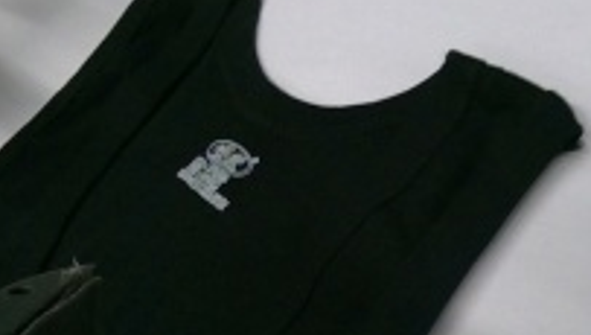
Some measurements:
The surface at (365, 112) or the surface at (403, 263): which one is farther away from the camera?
The surface at (365, 112), I'd say.

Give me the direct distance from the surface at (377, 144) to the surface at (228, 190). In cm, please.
Around 5 cm.

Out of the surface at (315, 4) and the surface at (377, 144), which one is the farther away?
The more distant is the surface at (315, 4).

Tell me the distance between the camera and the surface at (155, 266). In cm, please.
About 22 cm.

